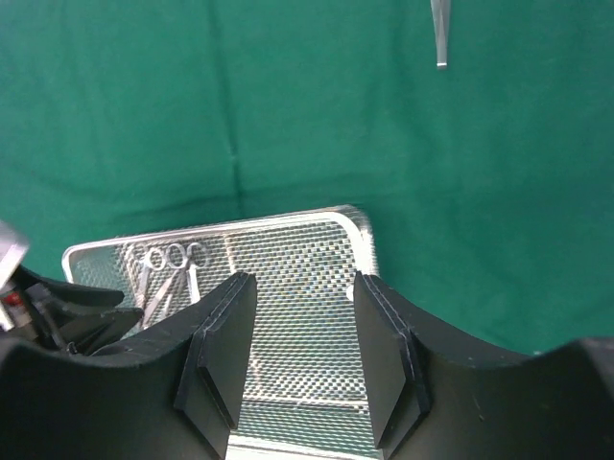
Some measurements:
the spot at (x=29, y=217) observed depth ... 533 mm.
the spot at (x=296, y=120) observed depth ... 369 mm.
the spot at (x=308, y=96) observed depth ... 360 mm.
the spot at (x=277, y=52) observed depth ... 360 mm.
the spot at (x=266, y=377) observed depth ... 449 mm.
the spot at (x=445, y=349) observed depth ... 72 mm.
